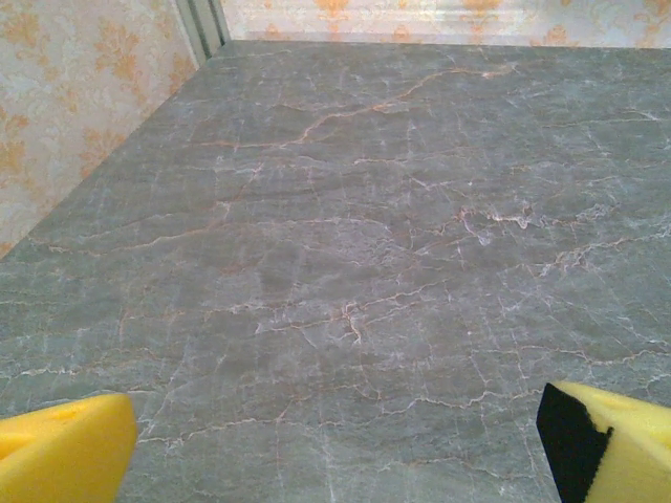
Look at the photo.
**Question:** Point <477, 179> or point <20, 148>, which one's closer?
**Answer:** It looks like point <477, 179> is nearer.

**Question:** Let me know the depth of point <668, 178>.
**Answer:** About 23.2 centimeters from the camera.

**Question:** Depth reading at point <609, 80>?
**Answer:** Roughly 30.4 centimeters from the viewpoint.

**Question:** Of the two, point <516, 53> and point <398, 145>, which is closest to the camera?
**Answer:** Pretty sure it's point <398, 145>.

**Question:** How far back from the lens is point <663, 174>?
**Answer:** The depth is 23.5 centimeters.

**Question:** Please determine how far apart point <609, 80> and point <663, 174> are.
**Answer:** Somewhere around 11.0 centimeters.

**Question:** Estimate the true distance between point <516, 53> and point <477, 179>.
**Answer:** Approximately 17.1 centimeters.

